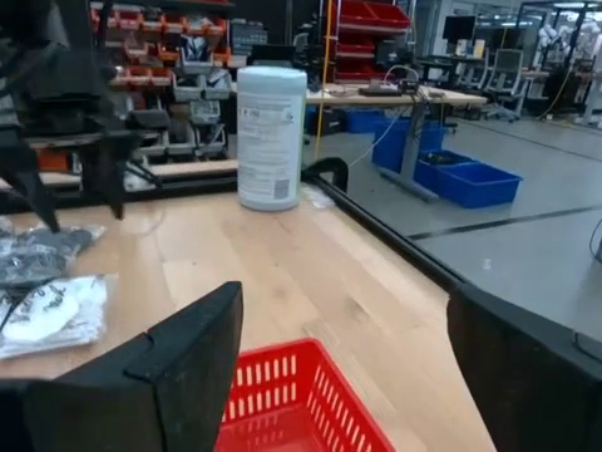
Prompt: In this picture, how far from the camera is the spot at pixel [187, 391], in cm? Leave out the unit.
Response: 6.8

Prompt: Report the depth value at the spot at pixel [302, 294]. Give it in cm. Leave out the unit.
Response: 45.8

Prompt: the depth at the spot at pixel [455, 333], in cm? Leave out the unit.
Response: 9.6

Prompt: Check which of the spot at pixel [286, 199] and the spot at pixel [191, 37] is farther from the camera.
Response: spot at pixel [191, 37]

